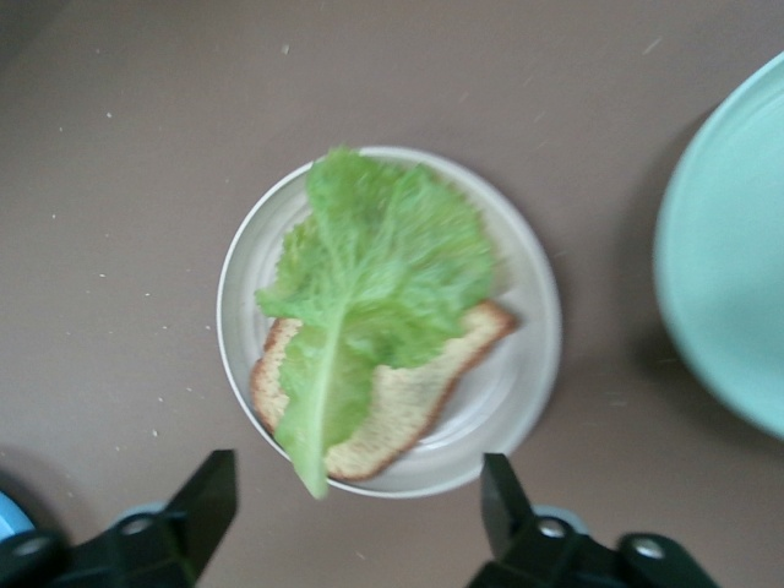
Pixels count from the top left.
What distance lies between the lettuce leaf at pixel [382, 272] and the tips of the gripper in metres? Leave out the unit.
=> 0.108
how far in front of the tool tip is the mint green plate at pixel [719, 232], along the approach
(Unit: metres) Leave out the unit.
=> 0.073
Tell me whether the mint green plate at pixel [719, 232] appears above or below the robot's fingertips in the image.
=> above
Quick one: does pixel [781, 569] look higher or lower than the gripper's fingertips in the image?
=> lower
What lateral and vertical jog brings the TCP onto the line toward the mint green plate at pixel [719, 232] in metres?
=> right by 0.169 / up by 0.083
